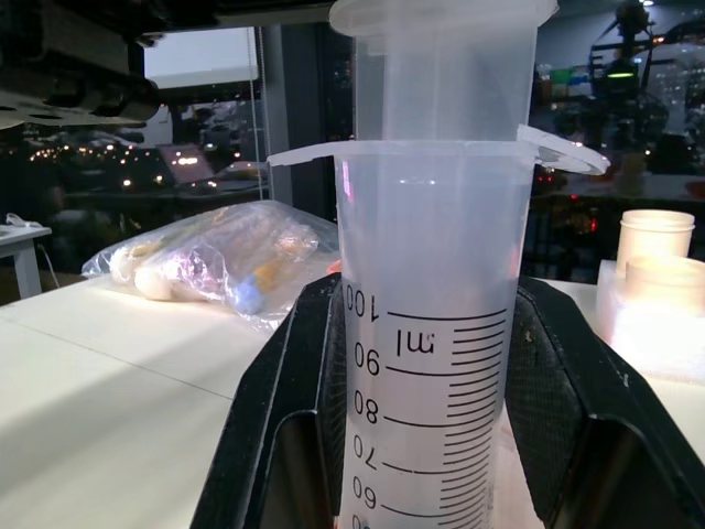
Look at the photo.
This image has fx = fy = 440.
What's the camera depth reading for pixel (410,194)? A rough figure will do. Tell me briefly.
7 centimeters or so.
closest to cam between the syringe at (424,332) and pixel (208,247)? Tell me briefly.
The syringe at (424,332) is the nearer one.
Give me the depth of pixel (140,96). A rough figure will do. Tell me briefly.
The camera is 10 centimeters from pixel (140,96).
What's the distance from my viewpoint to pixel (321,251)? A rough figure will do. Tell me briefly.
57 centimeters, roughly.
